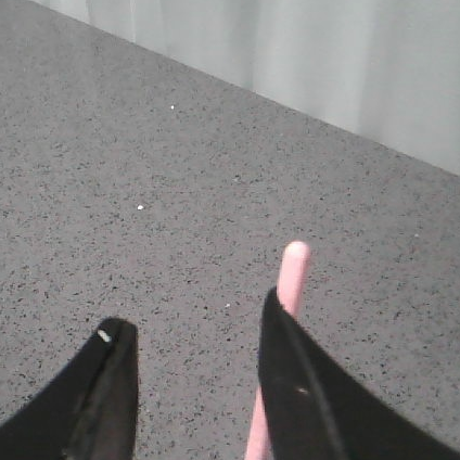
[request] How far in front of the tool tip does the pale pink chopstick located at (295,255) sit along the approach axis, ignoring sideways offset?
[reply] 0.063 meters ahead.
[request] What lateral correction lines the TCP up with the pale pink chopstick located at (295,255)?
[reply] 0.033 meters to the right or so.
